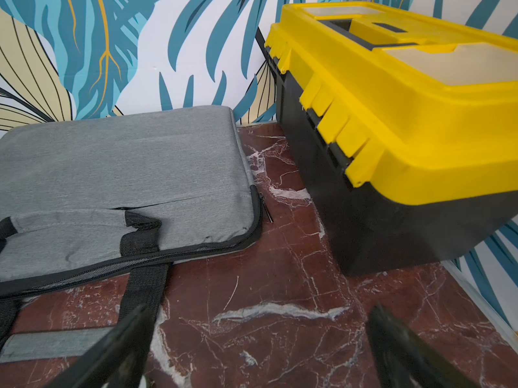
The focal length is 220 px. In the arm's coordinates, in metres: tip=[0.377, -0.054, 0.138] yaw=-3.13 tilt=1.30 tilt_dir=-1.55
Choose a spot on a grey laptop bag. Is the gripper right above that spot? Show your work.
Grey laptop bag: pixel (87, 201)
Where the gripper would land: (260, 378)
Gap right in the image ≈ -0.218 m
Gap up in the image ≈ 0.158 m
Image right, in the arm's axes = (cos(yaw), sin(yaw)) = (cos(-3.13), sin(-3.13)) = (-1.000, -0.012)
Image up, in the arm's axes = (-sin(yaw), cos(yaw)) = (0.012, -1.000)
Move = gap right × image right + gap up × image up = -0.218 × (-1.000, -0.012) + 0.158 × (0.012, -1.000) = (0.220, -0.155) m
Target = tip + move = (0.377, -0.054) + (0.220, -0.155) = (0.597, -0.209) m
Length of the move = √(0.220² + (-0.155)²) = 0.269 m
Lined up (within 0.02 m)? 0.269 ≥ 0.02, so no
